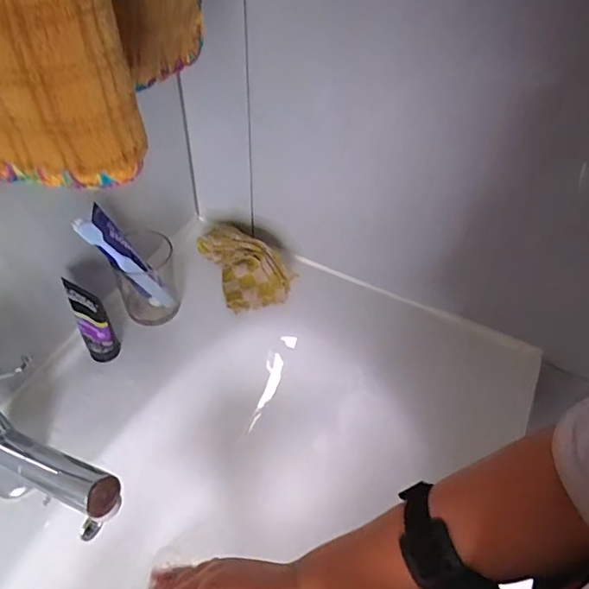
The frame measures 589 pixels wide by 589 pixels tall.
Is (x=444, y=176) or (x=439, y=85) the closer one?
(x=439, y=85)

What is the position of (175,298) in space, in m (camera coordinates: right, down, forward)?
(-0.148, 0.005, 0.633)

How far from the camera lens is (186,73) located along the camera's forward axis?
595 mm

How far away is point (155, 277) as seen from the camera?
0.59 metres

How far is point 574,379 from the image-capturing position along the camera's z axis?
0.61m

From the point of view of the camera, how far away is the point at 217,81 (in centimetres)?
58.7

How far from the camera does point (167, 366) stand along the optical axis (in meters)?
0.62

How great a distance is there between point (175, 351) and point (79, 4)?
0.50 meters

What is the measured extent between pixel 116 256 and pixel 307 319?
0.835 feet

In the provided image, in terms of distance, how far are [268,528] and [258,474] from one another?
0.07 metres

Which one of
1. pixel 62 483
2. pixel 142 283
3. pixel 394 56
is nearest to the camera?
pixel 62 483

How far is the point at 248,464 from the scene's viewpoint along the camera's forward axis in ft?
2.14

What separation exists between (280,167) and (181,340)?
0.26 meters

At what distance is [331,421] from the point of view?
66.0 cm

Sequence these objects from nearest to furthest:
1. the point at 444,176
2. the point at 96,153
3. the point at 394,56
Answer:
the point at 96,153 → the point at 394,56 → the point at 444,176

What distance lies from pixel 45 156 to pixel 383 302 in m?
0.52

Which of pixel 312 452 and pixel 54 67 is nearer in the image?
pixel 54 67

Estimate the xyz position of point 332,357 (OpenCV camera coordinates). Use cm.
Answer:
(5.0, 8.3, 66.5)

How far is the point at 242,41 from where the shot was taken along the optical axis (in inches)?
21.29

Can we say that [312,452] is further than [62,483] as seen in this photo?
Yes

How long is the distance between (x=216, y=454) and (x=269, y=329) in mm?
171

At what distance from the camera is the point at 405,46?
1.457 feet

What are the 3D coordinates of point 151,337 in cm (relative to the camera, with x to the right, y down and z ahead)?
(-17.0, 5.1, 60.7)
